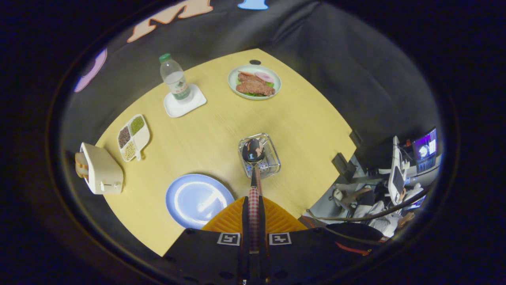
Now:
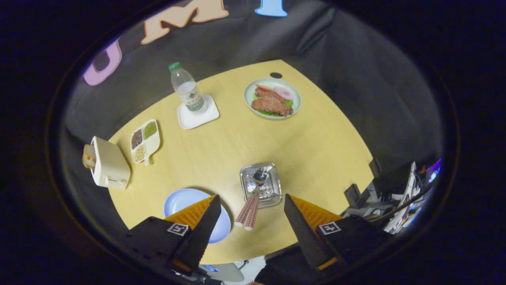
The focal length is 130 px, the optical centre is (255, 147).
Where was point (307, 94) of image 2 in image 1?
[285, 77]
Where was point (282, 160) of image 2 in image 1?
[271, 136]
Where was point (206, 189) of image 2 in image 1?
[204, 172]
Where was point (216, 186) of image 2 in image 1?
[214, 168]
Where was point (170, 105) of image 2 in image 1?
[155, 98]
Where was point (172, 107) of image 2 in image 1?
[157, 99]
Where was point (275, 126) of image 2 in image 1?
[260, 106]
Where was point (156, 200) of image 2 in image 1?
[155, 195]
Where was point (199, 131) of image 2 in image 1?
[189, 118]
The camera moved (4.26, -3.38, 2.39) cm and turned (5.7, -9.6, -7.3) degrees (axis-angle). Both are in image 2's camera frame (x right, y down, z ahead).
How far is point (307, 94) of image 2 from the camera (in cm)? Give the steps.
Match in image 1: (285, 77)
Lens distortion: too large to triangulate
Estimated depth ≈ 47.1 cm
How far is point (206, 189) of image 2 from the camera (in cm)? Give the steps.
Match in image 1: (204, 172)
Lens distortion: too large to triangulate
Estimated depth ≈ 33.0 cm
